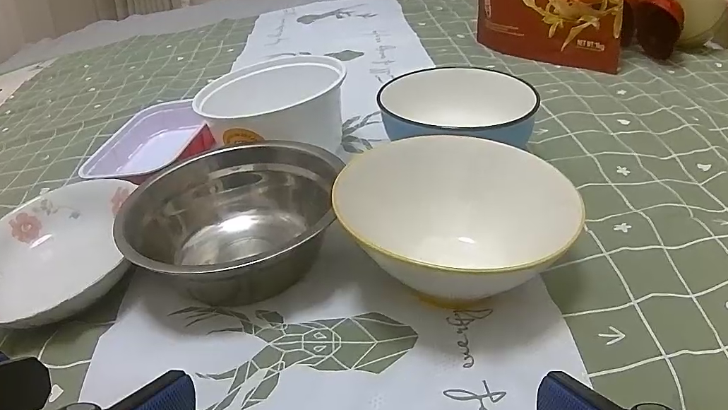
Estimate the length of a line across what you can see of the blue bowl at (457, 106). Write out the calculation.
True span ≈ 14.2 cm
Edges: (376, 100), (538, 110)
Apparent span = sqrt((538 - 376)^2 + (110 - 100)^2) = 162 px
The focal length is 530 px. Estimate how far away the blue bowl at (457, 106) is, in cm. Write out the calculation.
Depth = focal length * true span / apparent span = 530 * 14.2 / 162 = 46.5 cm
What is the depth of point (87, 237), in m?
0.43
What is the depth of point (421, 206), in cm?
37.0
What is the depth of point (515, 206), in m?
0.35
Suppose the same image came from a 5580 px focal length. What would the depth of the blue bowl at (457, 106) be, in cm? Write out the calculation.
Depth = focal length * true span / apparent span = 5580 * 14.2 / 162 = 489.1 cm
